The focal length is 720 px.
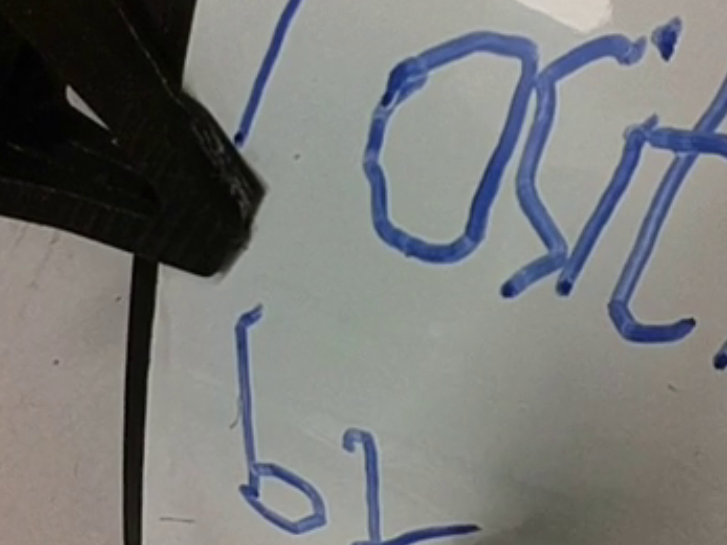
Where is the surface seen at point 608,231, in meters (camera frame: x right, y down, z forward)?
(0.040, -0.007, 0.113)

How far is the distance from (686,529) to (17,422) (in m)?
0.23

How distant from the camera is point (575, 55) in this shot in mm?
105

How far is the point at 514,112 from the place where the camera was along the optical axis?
11.2cm

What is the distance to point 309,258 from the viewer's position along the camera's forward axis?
5.38 inches

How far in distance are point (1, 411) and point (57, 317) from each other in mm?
47

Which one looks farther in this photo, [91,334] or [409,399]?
[91,334]

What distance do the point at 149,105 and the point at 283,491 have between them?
91 mm

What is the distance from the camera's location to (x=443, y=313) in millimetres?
130

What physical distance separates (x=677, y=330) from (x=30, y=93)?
0.438ft

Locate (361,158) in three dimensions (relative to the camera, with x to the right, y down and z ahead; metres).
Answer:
(0.000, -0.020, 0.125)

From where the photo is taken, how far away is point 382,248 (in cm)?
13.0

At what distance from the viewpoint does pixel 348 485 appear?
0.503 ft

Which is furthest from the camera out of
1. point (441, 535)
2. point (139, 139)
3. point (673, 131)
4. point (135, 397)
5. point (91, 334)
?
point (91, 334)

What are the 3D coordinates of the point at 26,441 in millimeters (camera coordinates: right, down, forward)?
(-127, 62, 247)

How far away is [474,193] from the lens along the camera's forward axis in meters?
0.12

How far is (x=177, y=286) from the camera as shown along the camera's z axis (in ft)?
0.50

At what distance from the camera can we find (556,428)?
5.06 inches

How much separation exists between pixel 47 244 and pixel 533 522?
253 mm

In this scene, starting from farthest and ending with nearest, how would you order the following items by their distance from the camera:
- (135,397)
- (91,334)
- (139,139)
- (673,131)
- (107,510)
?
(91,334) → (107,510) → (135,397) → (139,139) → (673,131)

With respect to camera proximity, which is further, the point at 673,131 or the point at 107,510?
the point at 107,510

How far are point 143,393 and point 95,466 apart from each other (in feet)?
0.32

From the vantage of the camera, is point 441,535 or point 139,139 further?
point 441,535
